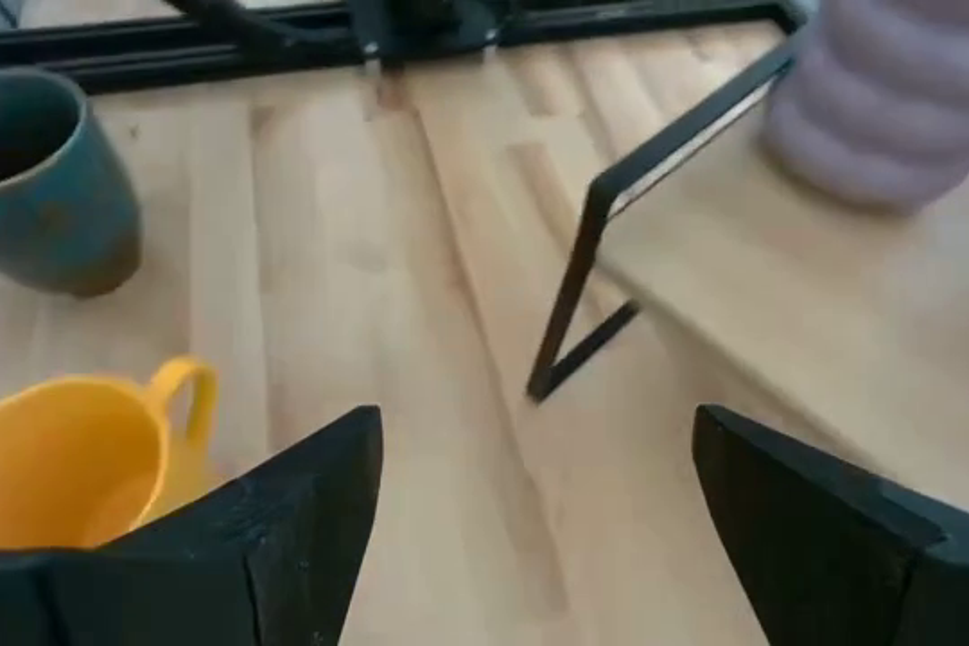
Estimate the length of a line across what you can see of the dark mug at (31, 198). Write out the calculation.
Real size ≈ 12.1 cm
Endpoints: (31, 70), (31, 286)
Size in pixels = 286 − 70 = 216 px
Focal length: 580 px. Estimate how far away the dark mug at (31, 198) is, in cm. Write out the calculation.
Distance from the camera = focal length × real size / size in pixels = 580 × 12.1 / 216 = 32.5 cm
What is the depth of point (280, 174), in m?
0.451
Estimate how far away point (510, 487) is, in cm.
33.1
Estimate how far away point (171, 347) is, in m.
0.365
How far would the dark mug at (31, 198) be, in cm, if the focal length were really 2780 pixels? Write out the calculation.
Distance from the camera = focal length × real size / size in pixels = 2780 × 12.1 / 216 = 155.7 cm
